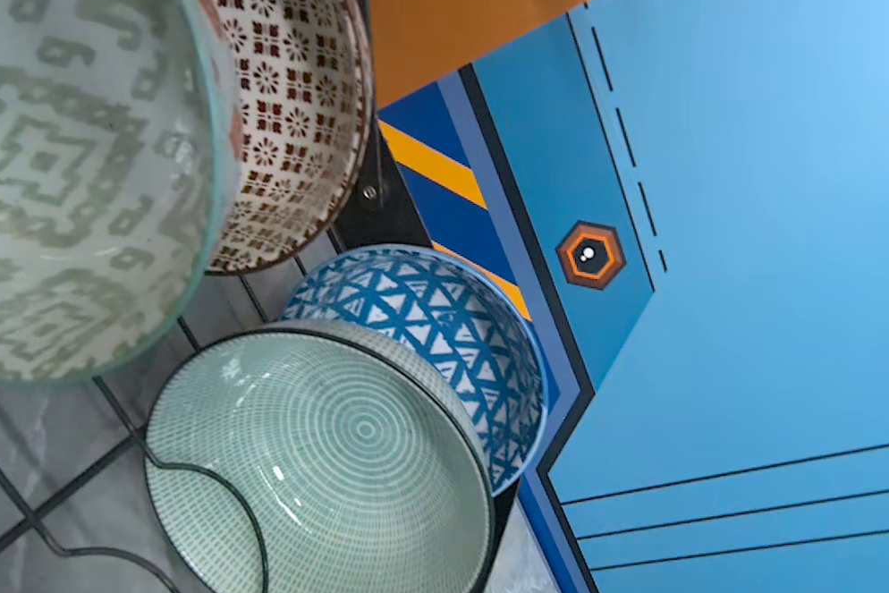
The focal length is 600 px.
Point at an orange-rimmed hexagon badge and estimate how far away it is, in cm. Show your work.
Pixel: (588, 254)
Endpoints: (567, 279), (615, 231)
Size in the image = √((615 - 567)² + (279 - 231)²) = 68 px
Actual size ≈ 4.4 cm
Depth = focal length · actual size / size in the image = 600 · 4.4 / 68 = 38.8 cm
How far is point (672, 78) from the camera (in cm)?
34.8
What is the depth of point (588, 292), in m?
0.420
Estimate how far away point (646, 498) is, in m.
0.488
